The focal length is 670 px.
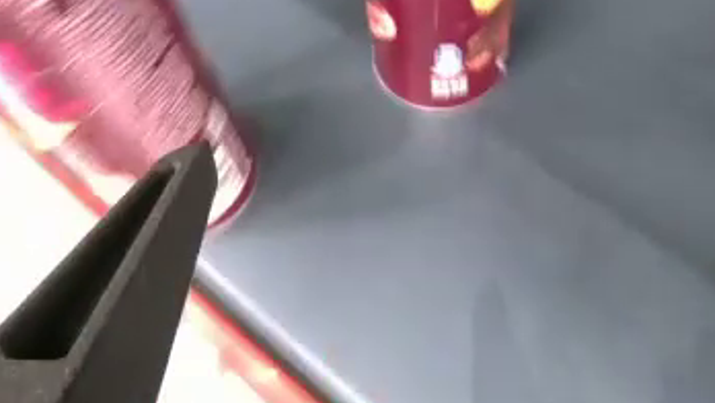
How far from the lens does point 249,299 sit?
0.303 meters

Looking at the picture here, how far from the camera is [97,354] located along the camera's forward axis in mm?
83

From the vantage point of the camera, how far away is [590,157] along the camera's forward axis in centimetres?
31.7

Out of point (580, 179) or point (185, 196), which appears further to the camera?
point (580, 179)

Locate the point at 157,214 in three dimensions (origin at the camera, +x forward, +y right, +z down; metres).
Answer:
(0.103, -0.029, 0.002)

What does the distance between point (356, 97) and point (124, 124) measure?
14.1 centimetres

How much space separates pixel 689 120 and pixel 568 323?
120mm

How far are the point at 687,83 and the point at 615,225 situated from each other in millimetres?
88

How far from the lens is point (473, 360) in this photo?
28.1cm

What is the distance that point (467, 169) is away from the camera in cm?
32.1

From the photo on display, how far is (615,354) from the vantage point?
275 millimetres

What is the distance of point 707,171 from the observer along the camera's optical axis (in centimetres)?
30.7

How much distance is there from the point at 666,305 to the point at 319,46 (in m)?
0.211

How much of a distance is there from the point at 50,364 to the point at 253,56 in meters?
0.300

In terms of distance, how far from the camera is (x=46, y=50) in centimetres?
19.1

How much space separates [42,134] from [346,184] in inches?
5.45

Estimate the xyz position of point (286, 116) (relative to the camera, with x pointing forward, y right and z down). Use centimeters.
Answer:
(34.5, -3.5, -4.3)

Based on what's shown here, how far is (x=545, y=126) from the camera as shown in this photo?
0.326m

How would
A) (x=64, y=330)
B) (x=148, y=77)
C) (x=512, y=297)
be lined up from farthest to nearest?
(x=512, y=297)
(x=148, y=77)
(x=64, y=330)

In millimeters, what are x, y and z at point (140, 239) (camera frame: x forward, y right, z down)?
(98, -30, 5)

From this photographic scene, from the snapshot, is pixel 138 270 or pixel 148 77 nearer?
pixel 138 270

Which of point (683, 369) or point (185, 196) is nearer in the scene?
point (185, 196)

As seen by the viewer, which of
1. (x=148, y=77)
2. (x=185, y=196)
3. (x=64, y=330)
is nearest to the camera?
(x=64, y=330)
